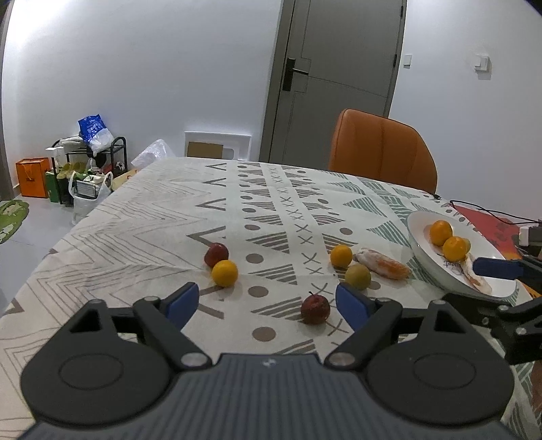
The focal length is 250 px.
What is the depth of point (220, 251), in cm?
23.5
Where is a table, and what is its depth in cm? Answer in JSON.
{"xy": [136, 210], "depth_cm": 30.3}
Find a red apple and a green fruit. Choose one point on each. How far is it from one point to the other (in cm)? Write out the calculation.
Red apple: pixel (315, 309), depth ~ 19.3 cm
Green fruit: pixel (358, 277), depth ~ 23.5 cm
Difference across the image ~ 5.4 cm
Depth difference = 23.5 - 19.3 = 4.2 cm
Distance = sqrt(difference across the image**2 + depth difference**2) = sqrt(5.4**2 + 4.2**2) = 6.8 cm
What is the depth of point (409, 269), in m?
0.26
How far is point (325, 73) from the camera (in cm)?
142.8
